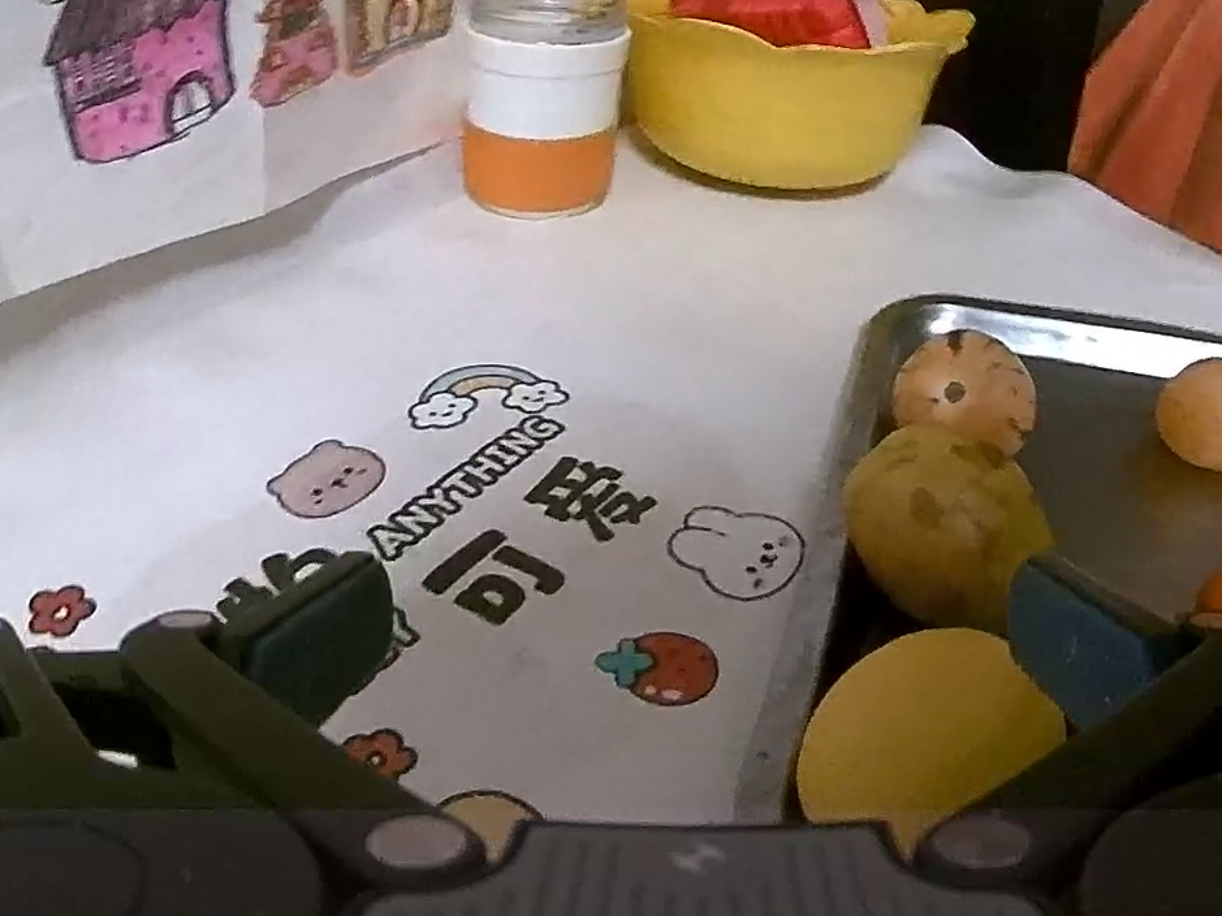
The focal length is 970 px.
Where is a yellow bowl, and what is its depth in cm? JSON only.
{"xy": [725, 103], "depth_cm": 48.9}
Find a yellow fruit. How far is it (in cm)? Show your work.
Pixel: (941, 519)
Edge pixels: (895, 604), (987, 445)
Size in pixels = √((987 − 895)² + (604 − 445)²) = 184 px
Actual size ≈ 5.0 cm
Distance = focal length × actual size / size in pixels = 970 × 5.0 / 184 = 26.4 cm
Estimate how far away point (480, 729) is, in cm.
22.1
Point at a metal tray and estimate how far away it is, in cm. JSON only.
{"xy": [1151, 526], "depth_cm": 30.7}
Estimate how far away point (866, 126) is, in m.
0.501
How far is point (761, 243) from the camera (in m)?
0.483
